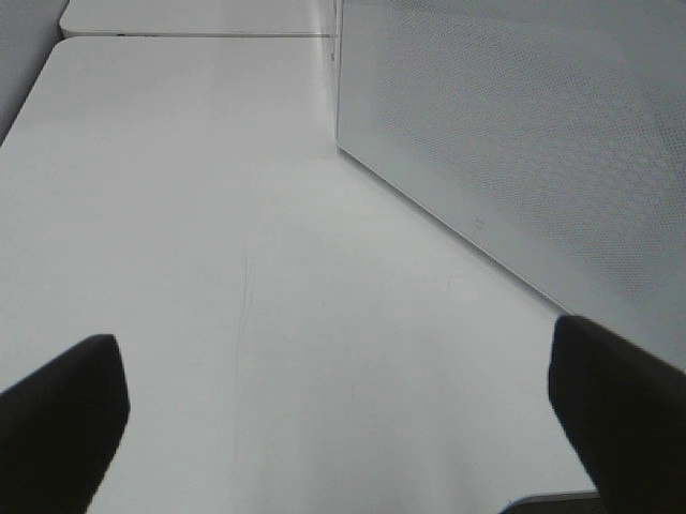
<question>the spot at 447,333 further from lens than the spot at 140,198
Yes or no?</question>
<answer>No.</answer>
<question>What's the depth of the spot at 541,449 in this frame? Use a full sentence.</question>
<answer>Along the camera's viewing axis, the spot at 541,449 is 34.4 cm out.</answer>
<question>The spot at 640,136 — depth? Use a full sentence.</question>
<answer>Measured from the camera, the spot at 640,136 is 29.3 cm away.</answer>
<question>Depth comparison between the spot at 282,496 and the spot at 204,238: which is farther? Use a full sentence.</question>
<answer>Measured from the camera, the farther of the spot at 282,496 and the spot at 204,238 is the spot at 204,238.</answer>
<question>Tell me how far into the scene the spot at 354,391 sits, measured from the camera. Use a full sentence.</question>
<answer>The distance from the camera to the spot at 354,391 is 36.9 cm.</answer>
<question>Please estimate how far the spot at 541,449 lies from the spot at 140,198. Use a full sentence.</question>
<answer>Between the spot at 541,449 and the spot at 140,198, the distance is 39.1 cm.</answer>
